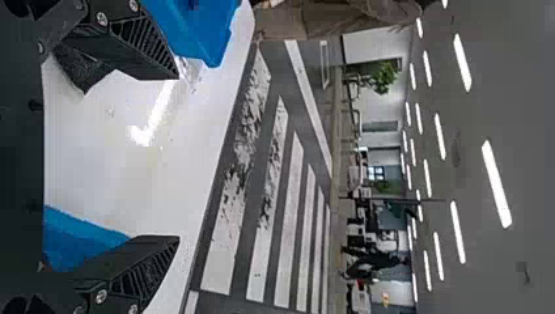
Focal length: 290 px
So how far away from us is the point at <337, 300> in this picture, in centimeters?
617.2
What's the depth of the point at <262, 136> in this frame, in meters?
2.869
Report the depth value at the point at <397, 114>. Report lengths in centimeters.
984.3
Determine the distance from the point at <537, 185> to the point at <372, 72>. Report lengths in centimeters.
706.3
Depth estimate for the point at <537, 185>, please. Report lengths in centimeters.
306.6
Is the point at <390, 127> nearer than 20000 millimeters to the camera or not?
yes
